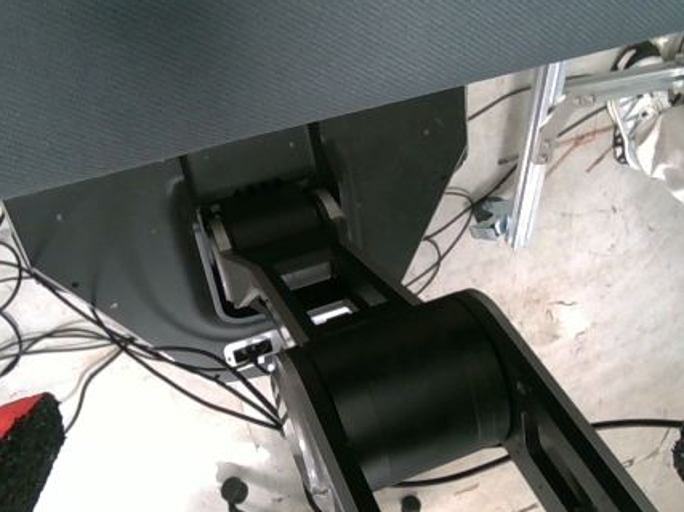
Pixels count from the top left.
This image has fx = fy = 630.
How far away from the viewer does the spot at (151,416) sit? Give it in centimeters. Spell it out.
=> One hundred thirty-nine centimetres.
Is the spot at (441,29) nearer to the camera than the spot at (487,208), or the other way round?
=> The spot at (441,29).
depth from camera for the spot at (636,148)
Give it in centimeters. Spell it out.
=> One hundred fifty-four centimetres.
Please report the distance between the lens and the spot at (436,140). Give it in centimeters. Spell it out.
=> Ninety-two centimetres.
